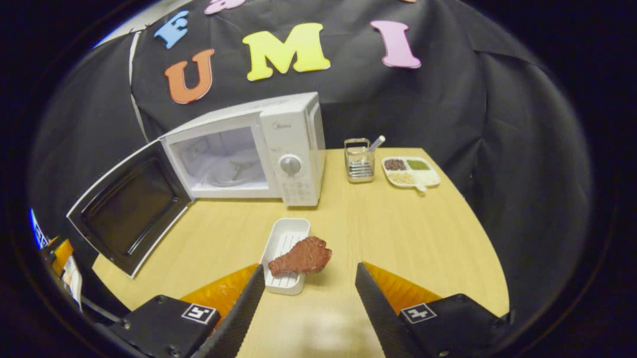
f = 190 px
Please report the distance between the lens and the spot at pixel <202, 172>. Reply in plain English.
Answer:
From the viewpoint of this photo, the spot at pixel <202, 172> is 529 millimetres away.
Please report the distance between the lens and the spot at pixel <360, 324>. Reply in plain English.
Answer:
From the viewpoint of this photo, the spot at pixel <360, 324> is 184 millimetres away.
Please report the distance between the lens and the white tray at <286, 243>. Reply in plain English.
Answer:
From the viewpoint of this photo, the white tray at <286, 243> is 329 millimetres away.
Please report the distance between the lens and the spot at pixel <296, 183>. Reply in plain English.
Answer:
From the viewpoint of this photo, the spot at pixel <296, 183> is 390 millimetres away.
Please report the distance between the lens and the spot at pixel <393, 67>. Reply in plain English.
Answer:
From the viewpoint of this photo, the spot at pixel <393, 67> is 601 millimetres away.
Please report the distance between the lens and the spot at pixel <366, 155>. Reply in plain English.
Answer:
From the viewpoint of this photo, the spot at pixel <366, 155> is 484 millimetres away.
